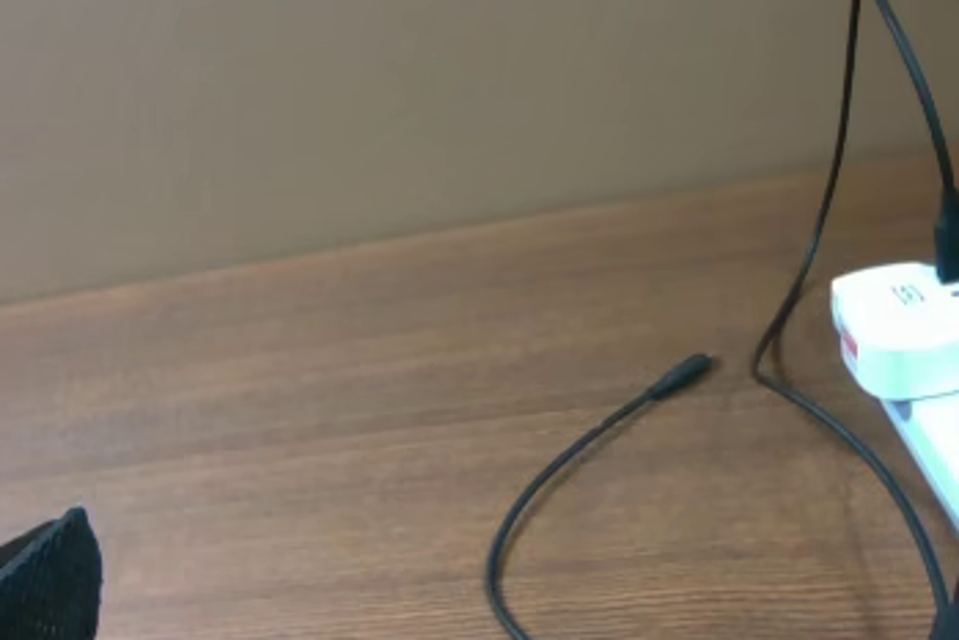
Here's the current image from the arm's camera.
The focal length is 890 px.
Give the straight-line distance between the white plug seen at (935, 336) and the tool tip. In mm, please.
279

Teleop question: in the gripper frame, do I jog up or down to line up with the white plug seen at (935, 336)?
down

